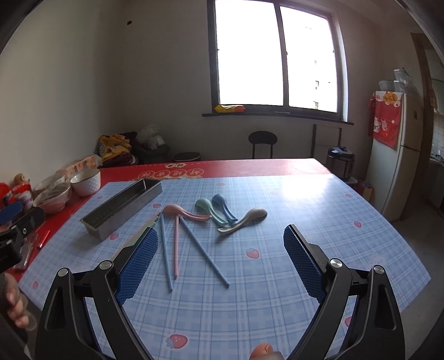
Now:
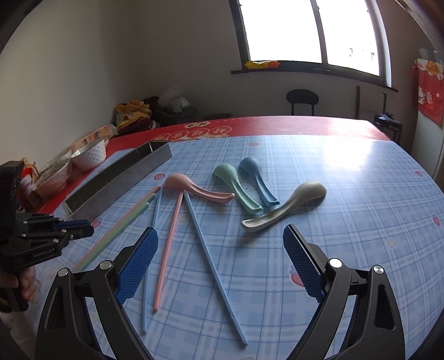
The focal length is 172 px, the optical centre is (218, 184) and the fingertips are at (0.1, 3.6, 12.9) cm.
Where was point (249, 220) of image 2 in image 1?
[221, 228]
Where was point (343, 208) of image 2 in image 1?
[277, 221]
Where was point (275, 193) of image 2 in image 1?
[235, 215]
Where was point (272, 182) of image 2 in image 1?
[233, 209]
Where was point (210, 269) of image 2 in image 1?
[202, 253]
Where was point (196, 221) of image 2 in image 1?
[190, 231]
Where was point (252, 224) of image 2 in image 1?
[223, 230]
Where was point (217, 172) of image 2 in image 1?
[198, 203]
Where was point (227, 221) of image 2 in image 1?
[208, 230]
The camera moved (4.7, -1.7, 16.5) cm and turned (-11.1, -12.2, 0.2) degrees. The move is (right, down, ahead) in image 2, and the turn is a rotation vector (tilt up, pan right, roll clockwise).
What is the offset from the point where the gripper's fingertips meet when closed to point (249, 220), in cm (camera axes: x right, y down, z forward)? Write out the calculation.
In image 1: (221, 228)
Lens distortion: too large to triangulate
Depth by eye: about 19.2 cm
Right of the camera: about 3.5 cm
Down from the camera: about 4.2 cm
Offset = (right, down, depth) - fingertips = (3.5, 4.2, 19.2) - (0.1, 3.6, 12.9) = (3.4, 0.6, 6.3) cm
Is that point where the fingertips would close? no
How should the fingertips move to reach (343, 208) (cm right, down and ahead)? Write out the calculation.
In image 1: (277, 221)
Lens distortion: too large to triangulate
Depth by eye: about 18.9 cm
Right of the camera: about 17.2 cm
Down from the camera: about 3.3 cm
Offset = (right, down, depth) - fingertips = (17.2, 3.3, 18.9) - (0.1, 3.6, 12.9) = (17.1, -0.3, 6.0) cm
Is that point where the fingertips would close? no
